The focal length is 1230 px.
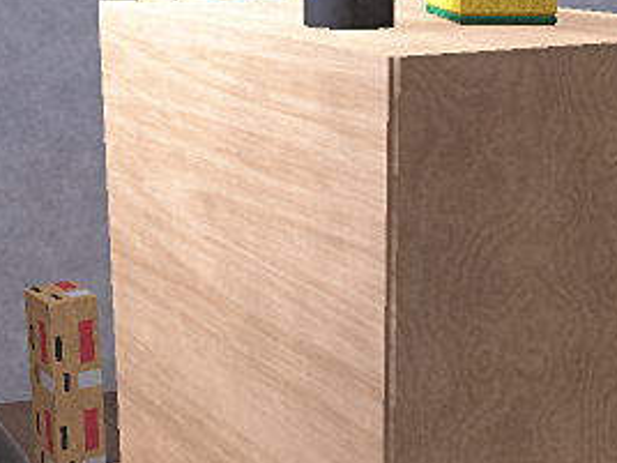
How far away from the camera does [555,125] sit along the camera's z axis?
70.6cm

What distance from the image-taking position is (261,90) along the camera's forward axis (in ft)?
2.516

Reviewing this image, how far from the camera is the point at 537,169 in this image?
706 millimetres

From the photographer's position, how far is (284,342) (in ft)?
2.577

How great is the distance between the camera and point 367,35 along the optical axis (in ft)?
2.443

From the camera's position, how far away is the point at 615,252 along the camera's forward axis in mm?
755

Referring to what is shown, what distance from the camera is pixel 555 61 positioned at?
2.281 ft

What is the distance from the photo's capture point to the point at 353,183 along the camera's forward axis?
689mm
